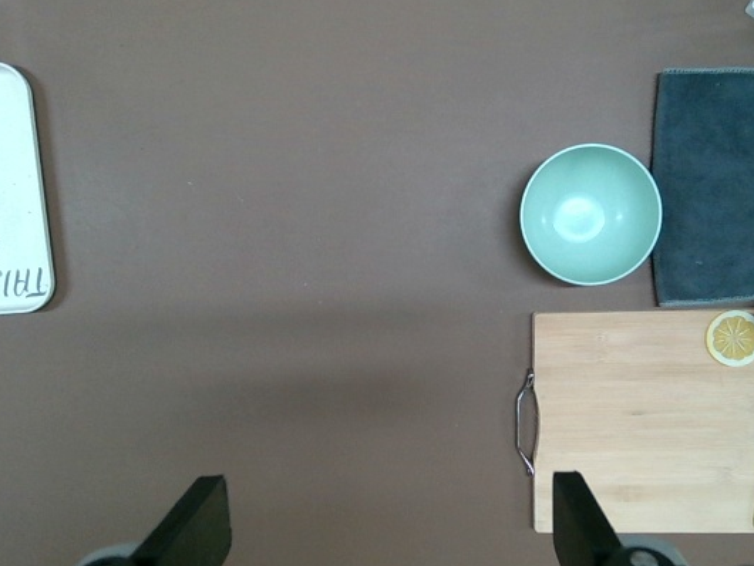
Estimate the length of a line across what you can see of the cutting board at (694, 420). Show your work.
True size ≈ 23.4 cm
Edge pixels: (694, 310), (694, 531)
Apparent size = 531 - 310 = 221 px
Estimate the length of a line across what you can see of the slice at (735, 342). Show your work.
True size ≈ 5.8 cm
Edge pixels: (735, 310), (735, 366)
Apparent size = 366 - 310 = 56 px
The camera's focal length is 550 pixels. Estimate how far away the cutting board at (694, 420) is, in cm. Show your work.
Distance from the camera = focal length · true size / apparent size = 550 · 23.4 / 221 = 58.2 cm
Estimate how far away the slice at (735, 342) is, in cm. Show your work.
Distance from the camera = focal length · true size / apparent size = 550 · 5.8 / 56 = 57.0 cm
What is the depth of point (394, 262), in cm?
58.1
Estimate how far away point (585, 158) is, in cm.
53.6
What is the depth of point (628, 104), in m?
0.561
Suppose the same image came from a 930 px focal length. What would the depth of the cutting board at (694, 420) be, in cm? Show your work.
Distance from the camera = focal length · true size / apparent size = 930 · 23.4 / 221 = 98.5 cm
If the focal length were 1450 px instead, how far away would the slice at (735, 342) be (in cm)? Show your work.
Distance from the camera = focal length · true size / apparent size = 1450 · 5.8 / 56 = 150.2 cm
